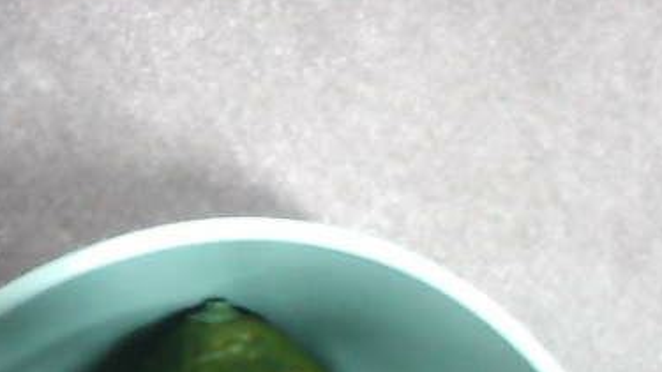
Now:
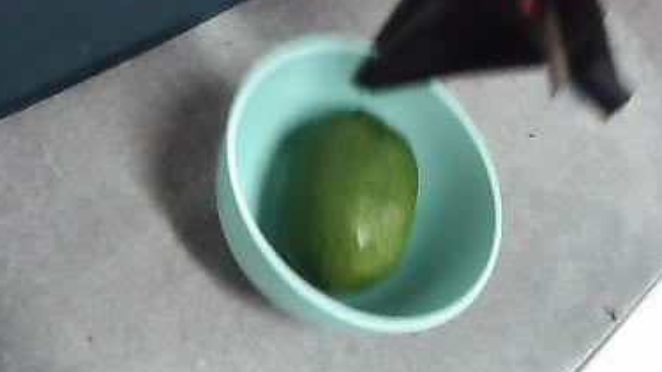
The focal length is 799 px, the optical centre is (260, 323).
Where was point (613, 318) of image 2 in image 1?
out of view
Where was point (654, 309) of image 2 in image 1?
out of view
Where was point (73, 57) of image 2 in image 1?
out of view
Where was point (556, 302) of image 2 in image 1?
out of view
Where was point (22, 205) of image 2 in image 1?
out of view
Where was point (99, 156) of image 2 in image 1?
out of view
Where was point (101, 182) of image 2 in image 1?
out of view
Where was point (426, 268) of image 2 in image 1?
out of view
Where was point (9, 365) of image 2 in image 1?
out of view
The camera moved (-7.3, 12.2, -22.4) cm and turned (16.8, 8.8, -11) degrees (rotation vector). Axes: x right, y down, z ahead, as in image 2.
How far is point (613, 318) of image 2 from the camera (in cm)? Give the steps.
Same point in image 1: out of view, so can't triangulate
Estimated depth ~ 42.7 cm
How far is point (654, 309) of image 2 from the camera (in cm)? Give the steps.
Same point in image 1: out of view, so can't triangulate
Estimated depth ~ 44.3 cm
